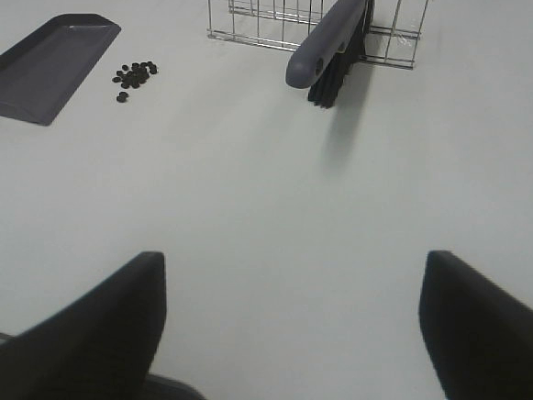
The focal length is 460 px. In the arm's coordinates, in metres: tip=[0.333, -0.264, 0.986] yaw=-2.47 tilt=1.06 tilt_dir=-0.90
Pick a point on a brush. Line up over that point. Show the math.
Brush: pixel (330, 33)
Spot straight below the gripper: below the image
Error right in the image ≈ 0.043 m
Error up in the image ≈ 0.342 m
Image right, in the arm's axes = (cos(yaw), sin(yaw)) = (cos(-2.47), sin(-2.47)) = (-0.783, -0.622)
Image up, in the arm's axes = (-sin(yaw), cos(yaw)) = (0.622, -0.783)
Move = error right × image right + error up × image up = 0.043 × (-0.783, -0.622) + 0.342 × (0.622, -0.783) = (0.179, -0.295) m
Target = tip + move = (0.333, -0.264) + (0.179, -0.295) = (0.512, -0.559) m
Distance to move = √(0.179² + (-0.295)²) = 0.345 m
Lined up to begin with (within 0.02 m)? 0.345 ≥ 0.02, so no
